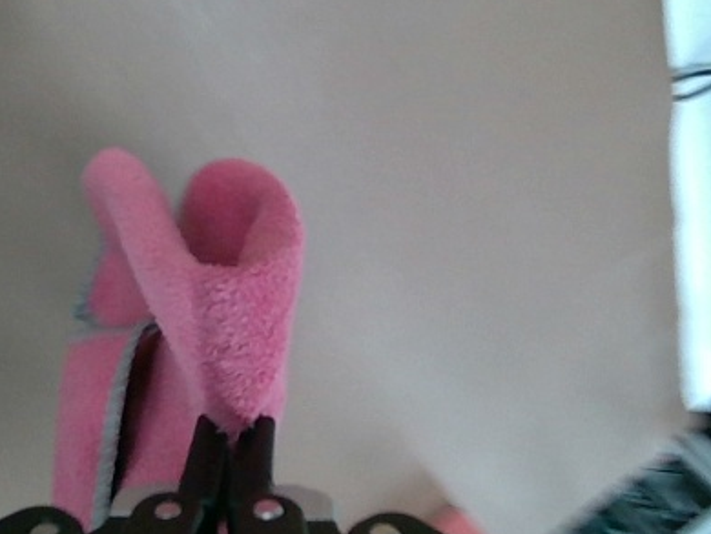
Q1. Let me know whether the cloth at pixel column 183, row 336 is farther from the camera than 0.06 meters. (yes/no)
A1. yes

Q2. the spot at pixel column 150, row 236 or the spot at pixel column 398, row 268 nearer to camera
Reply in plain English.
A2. The spot at pixel column 150, row 236 is closest.

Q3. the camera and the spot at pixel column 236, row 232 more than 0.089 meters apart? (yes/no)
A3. yes

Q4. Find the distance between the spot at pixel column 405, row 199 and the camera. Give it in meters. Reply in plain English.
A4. Roughly 0.581 meters from the viewpoint.

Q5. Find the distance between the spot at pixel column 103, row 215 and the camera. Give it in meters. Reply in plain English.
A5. Approximately 0.210 meters.

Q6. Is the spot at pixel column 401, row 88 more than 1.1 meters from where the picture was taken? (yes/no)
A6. no

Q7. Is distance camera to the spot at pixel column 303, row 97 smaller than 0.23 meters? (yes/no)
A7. no

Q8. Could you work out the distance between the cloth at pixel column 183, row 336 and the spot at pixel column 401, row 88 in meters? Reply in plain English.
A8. I'd say 0.402 meters.

